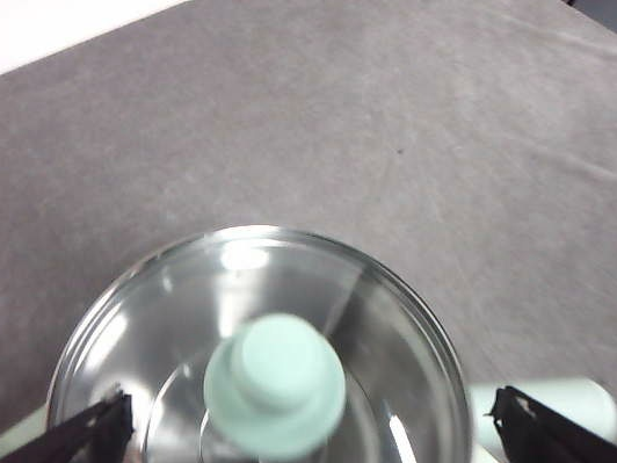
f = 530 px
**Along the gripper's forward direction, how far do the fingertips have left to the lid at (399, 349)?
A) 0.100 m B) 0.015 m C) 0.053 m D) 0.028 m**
A

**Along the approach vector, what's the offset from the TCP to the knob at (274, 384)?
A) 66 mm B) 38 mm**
B

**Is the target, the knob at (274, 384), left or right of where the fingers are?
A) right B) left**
B

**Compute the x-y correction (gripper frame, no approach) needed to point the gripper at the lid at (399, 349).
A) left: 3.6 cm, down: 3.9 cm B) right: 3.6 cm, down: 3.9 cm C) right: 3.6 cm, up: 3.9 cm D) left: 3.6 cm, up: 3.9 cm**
B

